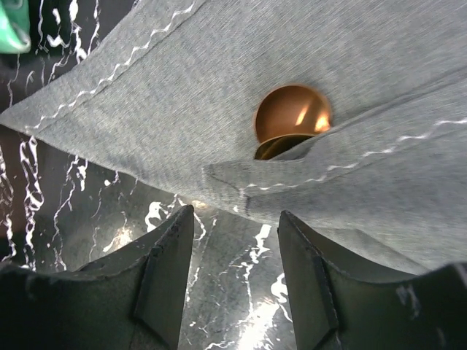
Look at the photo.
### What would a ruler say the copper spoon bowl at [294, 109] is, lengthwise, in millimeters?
About 49 millimeters.

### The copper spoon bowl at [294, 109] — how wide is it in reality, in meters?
About 0.031 meters.

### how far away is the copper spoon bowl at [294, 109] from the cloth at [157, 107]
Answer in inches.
About 4.5 inches.

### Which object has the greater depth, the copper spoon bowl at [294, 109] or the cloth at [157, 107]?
The cloth.

